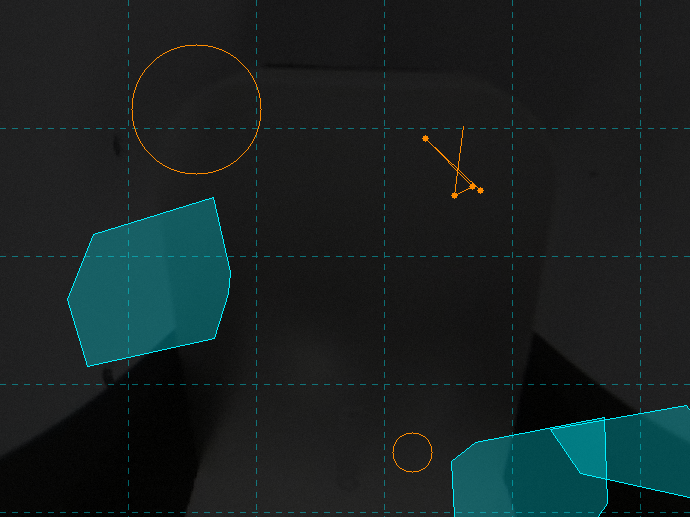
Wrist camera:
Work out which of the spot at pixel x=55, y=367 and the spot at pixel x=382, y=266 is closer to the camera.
The spot at pixel x=382, y=266 is closer to the camera.
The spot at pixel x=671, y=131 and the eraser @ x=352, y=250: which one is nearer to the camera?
Pretty sure it's the eraser @ x=352, y=250.
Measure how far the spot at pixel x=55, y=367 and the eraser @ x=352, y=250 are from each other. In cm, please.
Around 15.1 centimeters, point to point.
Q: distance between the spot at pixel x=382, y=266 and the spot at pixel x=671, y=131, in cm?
Straight line: 13.9 centimeters.
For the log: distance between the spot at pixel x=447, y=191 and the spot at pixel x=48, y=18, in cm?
Roughly 13.5 centimeters in a straight line.
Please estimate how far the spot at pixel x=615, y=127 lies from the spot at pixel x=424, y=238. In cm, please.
Around 12.2 centimeters, point to point.
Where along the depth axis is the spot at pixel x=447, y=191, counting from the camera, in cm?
I'd estimate 8.3 centimeters.
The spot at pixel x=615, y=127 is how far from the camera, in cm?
17.6 centimeters.
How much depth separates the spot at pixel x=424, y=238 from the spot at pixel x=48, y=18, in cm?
That's about 6.9 centimeters.
